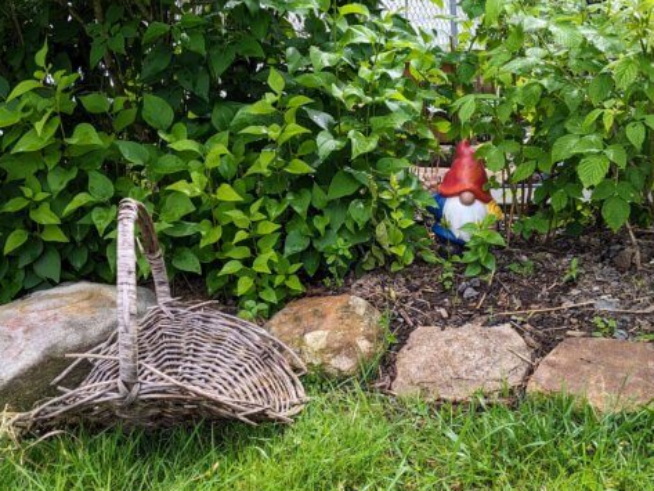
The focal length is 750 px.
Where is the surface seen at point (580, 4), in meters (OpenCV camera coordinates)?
(0.83, -0.79, 2.43)

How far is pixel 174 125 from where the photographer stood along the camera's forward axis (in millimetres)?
2615

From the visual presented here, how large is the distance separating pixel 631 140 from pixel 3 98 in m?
2.08

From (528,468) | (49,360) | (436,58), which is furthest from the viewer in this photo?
(436,58)

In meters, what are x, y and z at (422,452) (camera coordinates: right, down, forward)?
(0.25, 0.54, 1.93)

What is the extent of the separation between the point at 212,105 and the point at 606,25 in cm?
140

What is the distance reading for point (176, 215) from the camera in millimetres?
2518

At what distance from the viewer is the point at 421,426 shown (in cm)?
207

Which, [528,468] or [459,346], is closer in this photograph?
[528,468]

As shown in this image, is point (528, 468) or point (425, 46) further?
point (425, 46)

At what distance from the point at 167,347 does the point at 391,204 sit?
3.06 feet

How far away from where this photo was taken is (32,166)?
2.57 m

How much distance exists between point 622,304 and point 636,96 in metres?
0.66

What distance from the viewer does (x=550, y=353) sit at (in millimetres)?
2212

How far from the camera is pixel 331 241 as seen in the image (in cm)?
261

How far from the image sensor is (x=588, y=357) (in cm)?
214

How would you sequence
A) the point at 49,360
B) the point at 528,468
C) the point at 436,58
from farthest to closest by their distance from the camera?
the point at 436,58 → the point at 49,360 → the point at 528,468

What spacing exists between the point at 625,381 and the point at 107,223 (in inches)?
65.7

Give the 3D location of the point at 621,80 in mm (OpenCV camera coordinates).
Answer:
(796, -445, 1985)

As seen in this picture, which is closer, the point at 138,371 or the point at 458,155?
the point at 138,371

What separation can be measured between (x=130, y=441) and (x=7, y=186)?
1.12 meters

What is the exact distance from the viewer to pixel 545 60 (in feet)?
7.82

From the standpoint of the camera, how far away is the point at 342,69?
272cm
